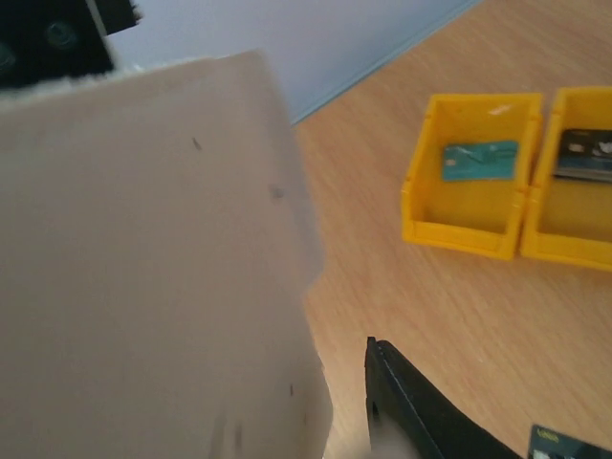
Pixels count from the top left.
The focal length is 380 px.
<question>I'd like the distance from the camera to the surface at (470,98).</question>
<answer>In this image, the depth of the surface at (470,98) is roughly 43.9cm.</answer>
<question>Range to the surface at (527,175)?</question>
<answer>The surface at (527,175) sits 37.4cm from the camera.</answer>
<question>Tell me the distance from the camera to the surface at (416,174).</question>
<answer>The camera sees the surface at (416,174) at a depth of 43.1cm.</answer>
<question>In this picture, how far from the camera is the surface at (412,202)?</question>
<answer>The photo places the surface at (412,202) at a depth of 43.7cm.</answer>
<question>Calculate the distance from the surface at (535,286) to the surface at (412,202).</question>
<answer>The distance from the surface at (535,286) to the surface at (412,202) is 15.6cm.</answer>
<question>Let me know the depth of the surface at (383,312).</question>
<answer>Seen from the camera, the surface at (383,312) lies at a depth of 45.2cm.</answer>
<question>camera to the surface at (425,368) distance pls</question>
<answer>Looking through the camera, the surface at (425,368) is about 40.7cm away.</answer>
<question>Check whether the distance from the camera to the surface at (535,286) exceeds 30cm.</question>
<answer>yes</answer>
